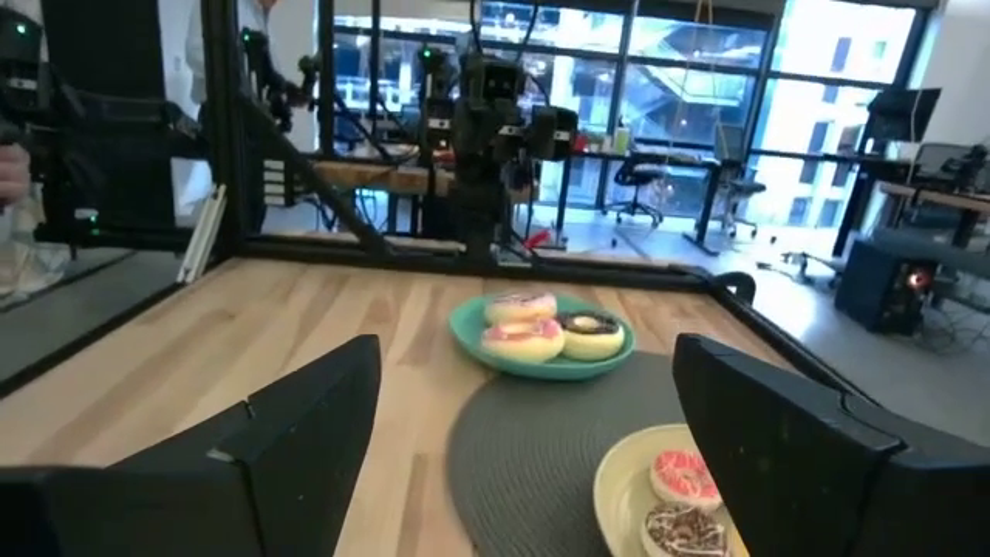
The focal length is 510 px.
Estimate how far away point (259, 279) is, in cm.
66.6
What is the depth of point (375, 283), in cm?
69.5
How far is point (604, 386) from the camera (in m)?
0.486
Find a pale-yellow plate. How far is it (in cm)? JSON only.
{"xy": [627, 500], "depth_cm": 33.1}
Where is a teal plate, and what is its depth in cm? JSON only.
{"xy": [559, 370], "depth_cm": 45.8}
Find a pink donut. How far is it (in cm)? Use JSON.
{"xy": [517, 307], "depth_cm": 55.0}
